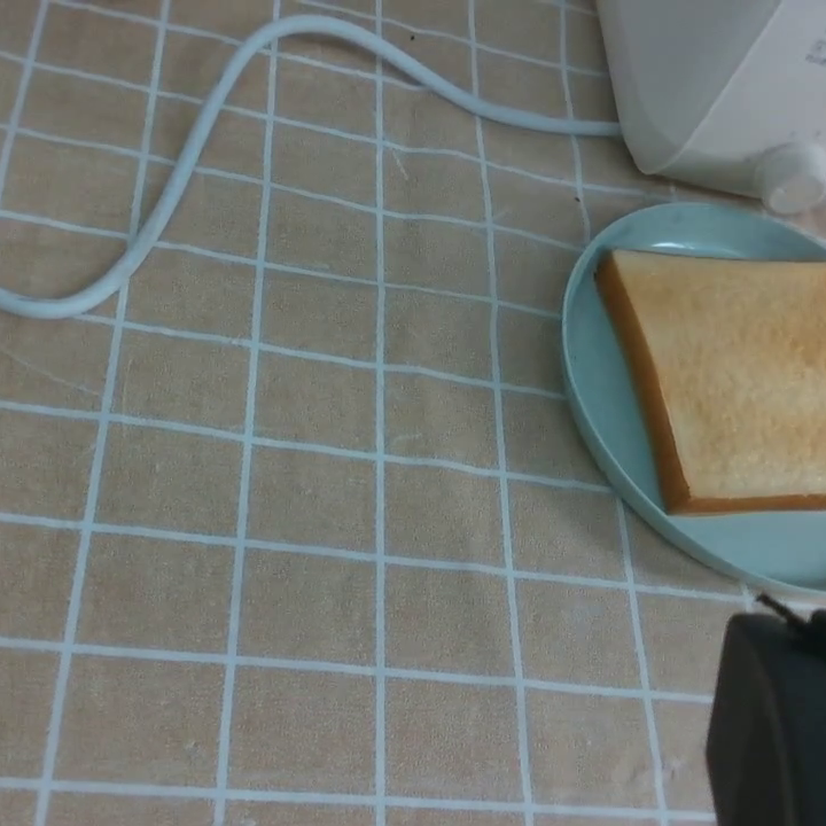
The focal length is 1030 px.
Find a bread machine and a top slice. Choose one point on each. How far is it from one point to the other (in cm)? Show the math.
Bread machine: pixel (763, 84), depth ≈ 41.1 cm
Top slice: pixel (773, 428), depth ≈ 40.0 cm
Gap in the image plane ≈ 13.6 cm
Depth gap = 41.1 − 40.0 = 1.1 cm
Straight-line distance = √(gap in the image plane² + depth gap²) = √(13.6² + 1.1²) = 13.6 cm
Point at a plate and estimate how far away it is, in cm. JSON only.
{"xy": [819, 552], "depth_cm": 39.9}
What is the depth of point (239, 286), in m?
0.38
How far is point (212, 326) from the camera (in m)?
0.37
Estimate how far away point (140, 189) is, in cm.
39.0
